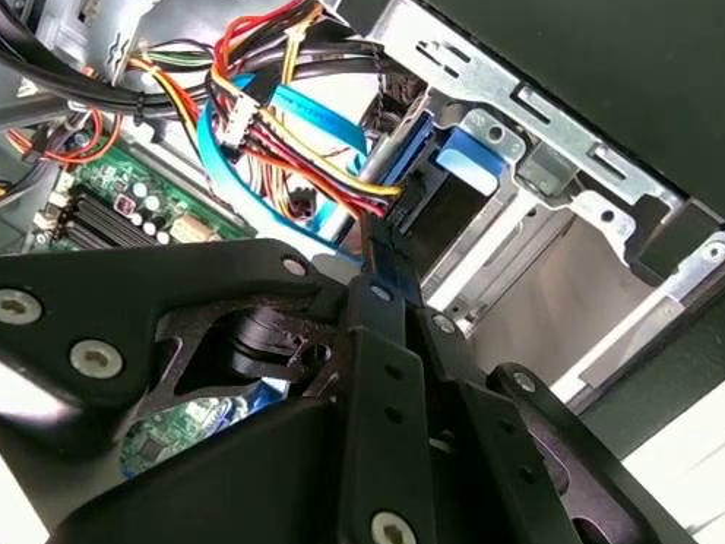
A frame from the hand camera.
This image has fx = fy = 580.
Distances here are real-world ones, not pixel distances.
distance from the spot at pixel (633, 5) to the spot at pixel (411, 250) - 7 cm
the spot at pixel (374, 262) observed depth - 14 cm
the spot at pixel (563, 46) distance from the spot at pixel (507, 369) - 7 cm
sensor-to-spot at pixel (563, 46) distance - 12 cm
the spot at pixel (507, 369) distance from viewpoint - 13 cm
